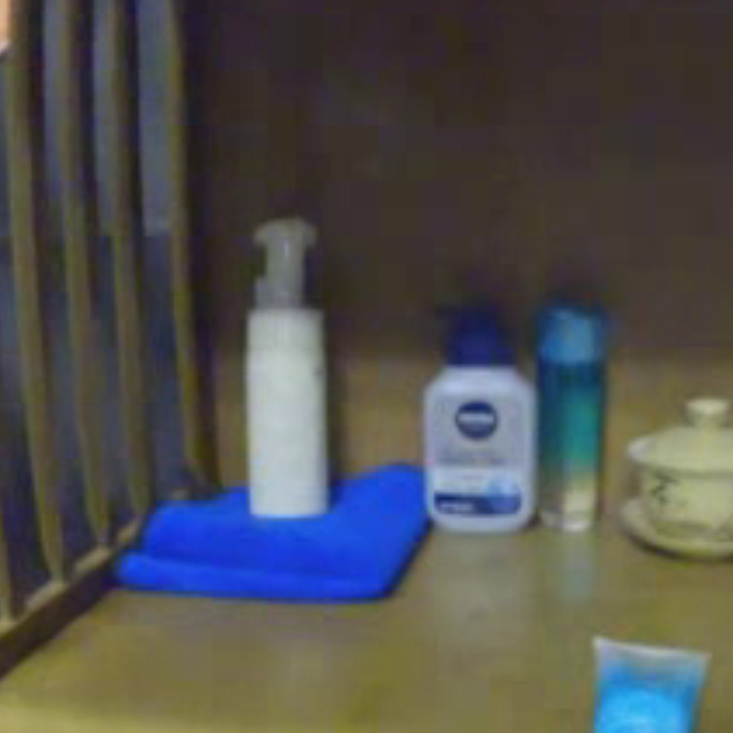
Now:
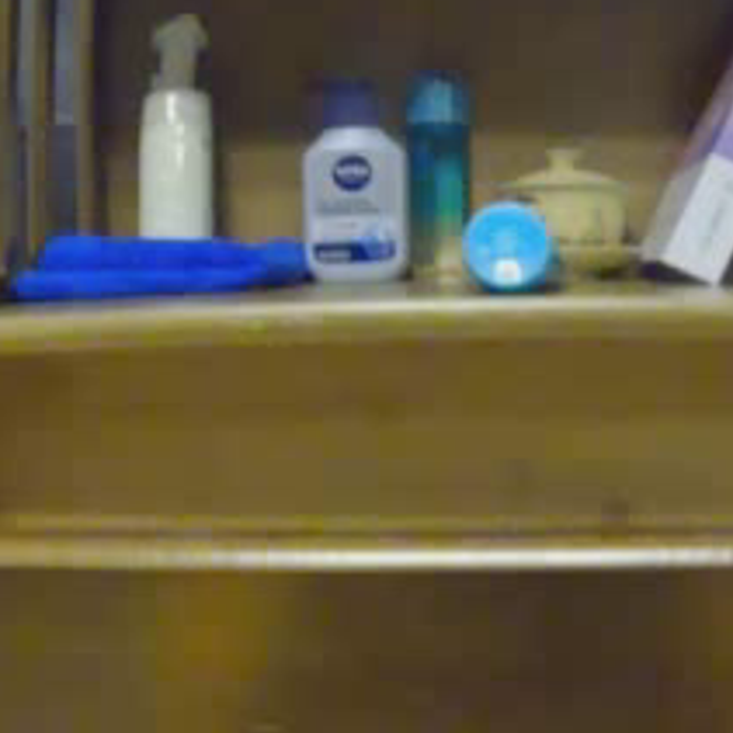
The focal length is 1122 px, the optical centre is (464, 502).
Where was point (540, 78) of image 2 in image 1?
[686, 300]
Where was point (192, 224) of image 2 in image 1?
[305, 474]
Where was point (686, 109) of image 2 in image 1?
out of view
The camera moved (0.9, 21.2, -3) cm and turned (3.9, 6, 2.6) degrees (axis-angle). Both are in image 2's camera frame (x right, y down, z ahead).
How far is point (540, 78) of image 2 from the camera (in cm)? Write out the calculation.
Same point in image 1: (686, 300)
Lens distortion: too large to triangulate
Estimated depth ≈ 65.3 cm
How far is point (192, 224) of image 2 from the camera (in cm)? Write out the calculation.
Same point in image 1: (305, 474)
Lens distortion: too large to triangulate
Estimated depth ≈ 63.4 cm
